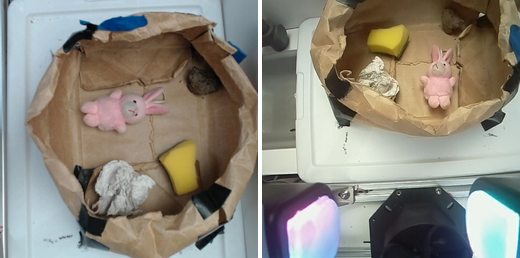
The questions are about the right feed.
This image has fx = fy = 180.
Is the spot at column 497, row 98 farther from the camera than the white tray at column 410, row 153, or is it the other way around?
white tray at column 410, row 153
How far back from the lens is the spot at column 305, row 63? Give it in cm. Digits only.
31.5
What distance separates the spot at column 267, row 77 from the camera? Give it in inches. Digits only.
14.4
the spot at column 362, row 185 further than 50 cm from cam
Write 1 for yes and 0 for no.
0
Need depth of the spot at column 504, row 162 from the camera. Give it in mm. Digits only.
271
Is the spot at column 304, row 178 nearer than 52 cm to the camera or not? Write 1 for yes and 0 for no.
1
